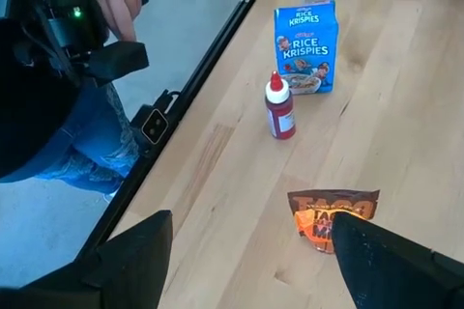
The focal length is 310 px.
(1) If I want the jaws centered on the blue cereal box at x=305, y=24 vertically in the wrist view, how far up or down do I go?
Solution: Up 0.089 metres.
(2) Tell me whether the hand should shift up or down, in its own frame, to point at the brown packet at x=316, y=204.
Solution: Down.
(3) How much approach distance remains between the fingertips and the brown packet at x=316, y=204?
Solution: 0.173 metres.
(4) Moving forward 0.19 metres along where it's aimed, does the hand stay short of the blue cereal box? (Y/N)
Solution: Y.
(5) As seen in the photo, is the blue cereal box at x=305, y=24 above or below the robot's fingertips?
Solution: Above.
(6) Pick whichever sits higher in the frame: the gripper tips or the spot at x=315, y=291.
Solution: The gripper tips.
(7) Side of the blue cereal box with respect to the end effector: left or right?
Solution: Right.
